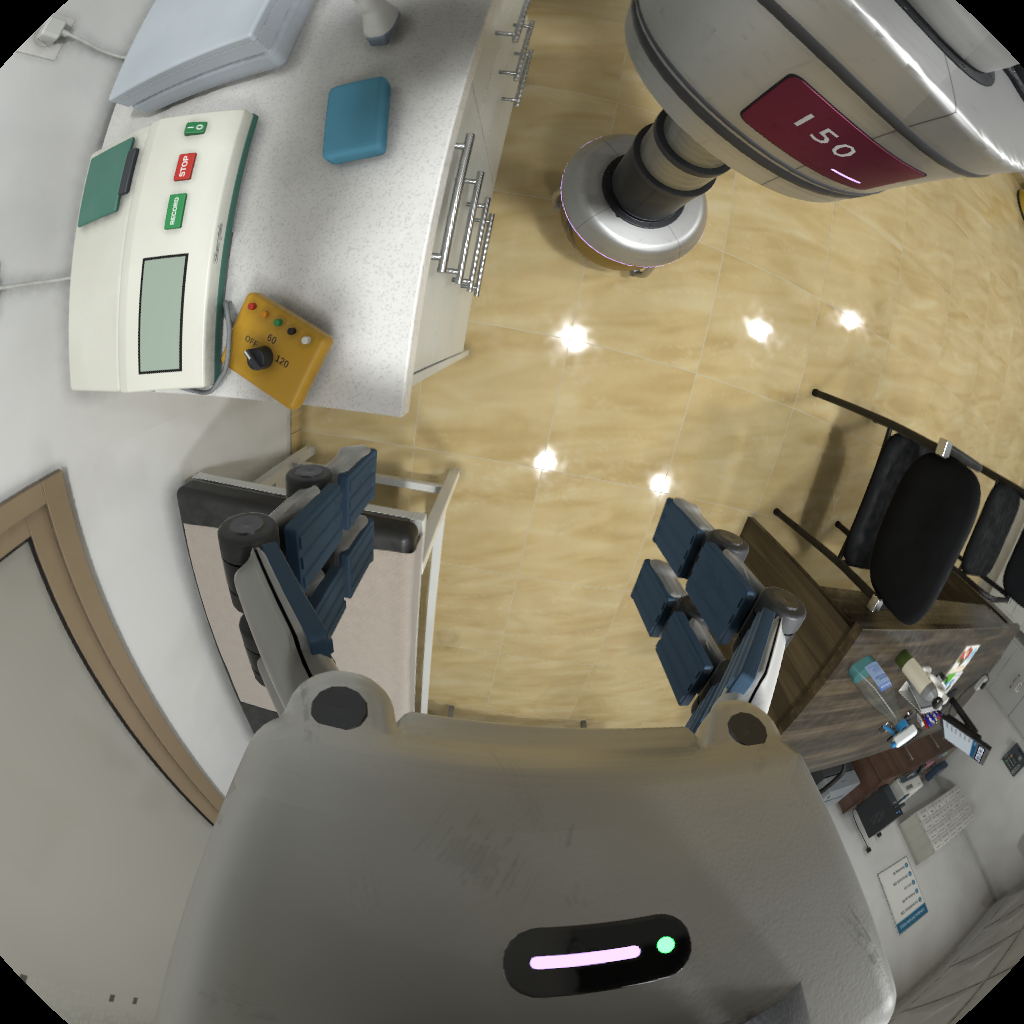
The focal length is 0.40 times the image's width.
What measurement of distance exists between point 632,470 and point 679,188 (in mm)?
988

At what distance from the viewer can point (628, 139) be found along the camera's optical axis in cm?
62.5

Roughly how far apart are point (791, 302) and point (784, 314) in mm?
60

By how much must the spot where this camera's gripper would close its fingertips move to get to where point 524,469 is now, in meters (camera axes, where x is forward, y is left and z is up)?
(1.256, -0.041, 0.156)

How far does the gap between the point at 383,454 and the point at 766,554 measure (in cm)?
144.2

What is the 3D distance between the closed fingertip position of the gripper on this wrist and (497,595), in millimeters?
1529

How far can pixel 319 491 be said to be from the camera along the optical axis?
0.101 metres

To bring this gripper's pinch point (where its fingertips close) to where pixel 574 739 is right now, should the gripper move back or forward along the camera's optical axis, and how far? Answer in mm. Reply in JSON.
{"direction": "back", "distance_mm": 96}

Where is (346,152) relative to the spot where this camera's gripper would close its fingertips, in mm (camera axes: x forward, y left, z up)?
(120, 165, 364)

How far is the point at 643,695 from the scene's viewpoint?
192.4 cm

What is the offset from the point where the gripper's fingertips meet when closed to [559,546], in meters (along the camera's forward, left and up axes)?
(1.386, -0.178, -0.121)

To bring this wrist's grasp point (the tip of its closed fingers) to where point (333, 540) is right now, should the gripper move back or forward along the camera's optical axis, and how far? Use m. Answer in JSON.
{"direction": "back", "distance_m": 0.041}

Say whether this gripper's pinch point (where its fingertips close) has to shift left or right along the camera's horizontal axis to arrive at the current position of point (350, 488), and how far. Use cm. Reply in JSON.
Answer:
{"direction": "left", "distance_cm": 5.0}

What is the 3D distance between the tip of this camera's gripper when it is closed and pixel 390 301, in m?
0.336

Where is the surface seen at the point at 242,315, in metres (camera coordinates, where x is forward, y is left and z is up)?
(0.333, 0.286, 0.209)

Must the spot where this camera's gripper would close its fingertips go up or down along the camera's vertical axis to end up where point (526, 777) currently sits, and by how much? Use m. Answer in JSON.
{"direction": "down", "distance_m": 0.022}

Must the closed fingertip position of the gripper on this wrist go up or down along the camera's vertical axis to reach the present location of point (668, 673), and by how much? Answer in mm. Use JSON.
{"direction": "down", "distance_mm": 46}

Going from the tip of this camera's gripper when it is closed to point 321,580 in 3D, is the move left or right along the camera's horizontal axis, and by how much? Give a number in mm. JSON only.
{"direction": "left", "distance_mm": 58}

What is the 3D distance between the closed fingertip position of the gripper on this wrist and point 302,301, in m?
0.392

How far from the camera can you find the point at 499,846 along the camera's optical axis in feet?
0.107
